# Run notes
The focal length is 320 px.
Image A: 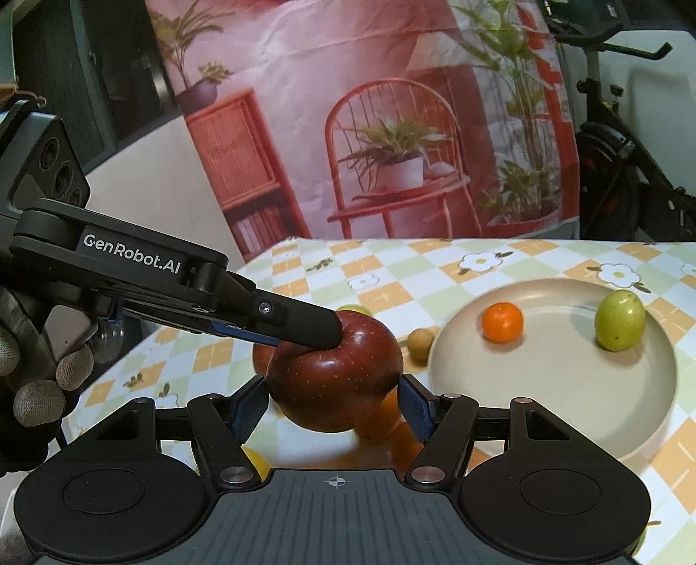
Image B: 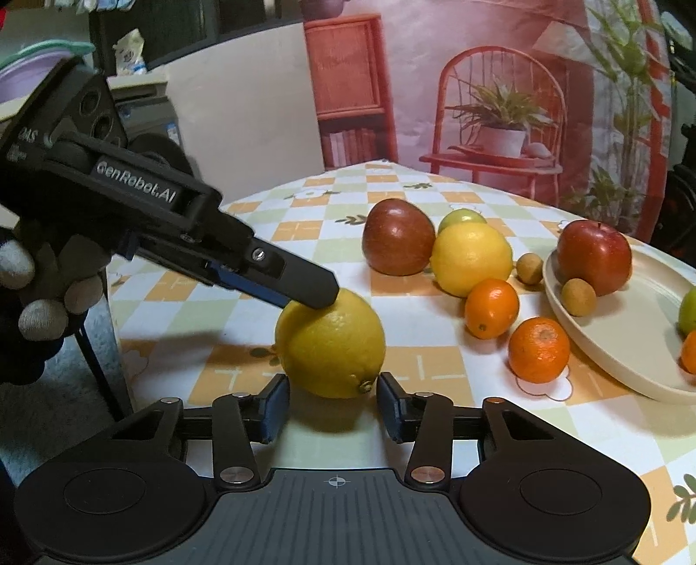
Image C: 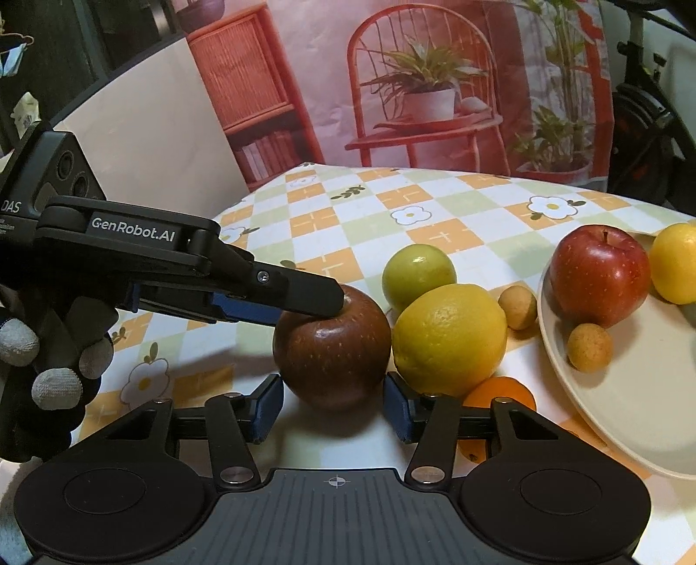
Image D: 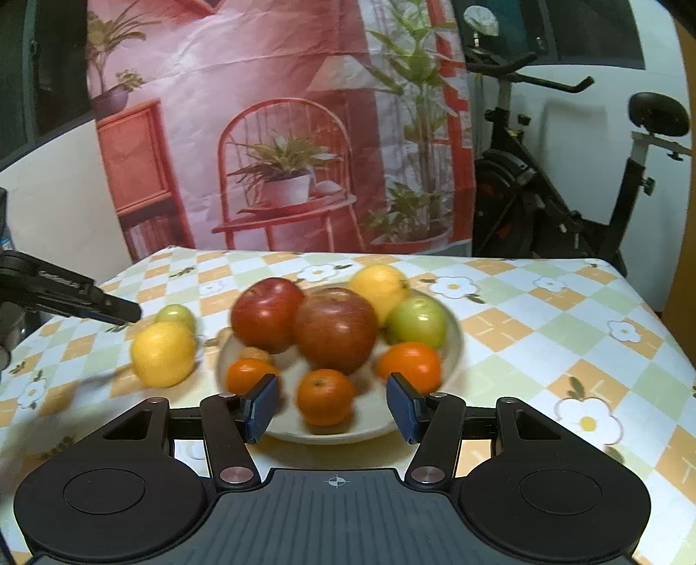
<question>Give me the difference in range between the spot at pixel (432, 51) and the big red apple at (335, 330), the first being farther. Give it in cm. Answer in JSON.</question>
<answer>{"result_cm": 62.7}</answer>
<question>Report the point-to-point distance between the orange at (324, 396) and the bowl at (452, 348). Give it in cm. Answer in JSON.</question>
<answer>{"result_cm": 10.5}</answer>
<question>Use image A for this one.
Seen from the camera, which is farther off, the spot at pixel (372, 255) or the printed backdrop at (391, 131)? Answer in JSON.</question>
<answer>{"result": "printed backdrop at (391, 131)"}</answer>
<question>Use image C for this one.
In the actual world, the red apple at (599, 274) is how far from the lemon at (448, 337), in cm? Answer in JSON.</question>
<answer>{"result_cm": 8.9}</answer>
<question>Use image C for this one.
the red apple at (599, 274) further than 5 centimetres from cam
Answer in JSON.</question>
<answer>{"result": true}</answer>
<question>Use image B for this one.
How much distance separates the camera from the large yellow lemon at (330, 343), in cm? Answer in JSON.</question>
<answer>{"result_cm": 13.2}</answer>
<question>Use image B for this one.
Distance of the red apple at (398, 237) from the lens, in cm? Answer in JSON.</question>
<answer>{"result_cm": 23.6}</answer>
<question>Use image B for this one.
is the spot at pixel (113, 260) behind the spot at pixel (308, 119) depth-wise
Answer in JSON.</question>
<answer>{"result": false}</answer>
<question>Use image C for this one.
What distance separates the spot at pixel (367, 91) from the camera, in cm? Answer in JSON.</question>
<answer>{"result_cm": 66.2}</answer>
